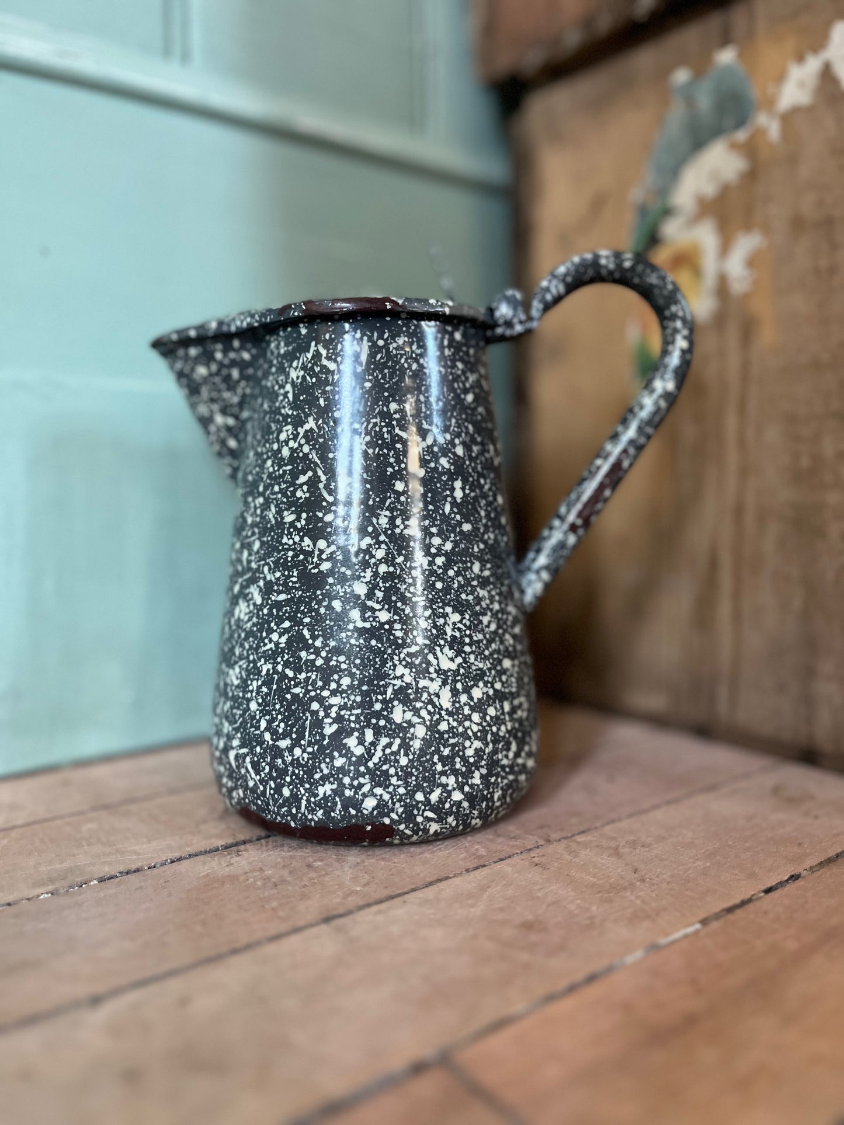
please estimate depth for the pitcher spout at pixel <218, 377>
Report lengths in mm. Close to 453 millimeters.
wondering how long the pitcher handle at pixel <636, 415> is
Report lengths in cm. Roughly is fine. About 13 centimeters, I think.
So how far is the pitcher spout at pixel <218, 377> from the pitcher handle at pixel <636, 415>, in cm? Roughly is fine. About 15 centimeters, straight-line.
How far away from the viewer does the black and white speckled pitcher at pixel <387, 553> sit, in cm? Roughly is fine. I'd say 41 centimeters.
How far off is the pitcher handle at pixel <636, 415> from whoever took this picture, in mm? 451 millimeters or so.
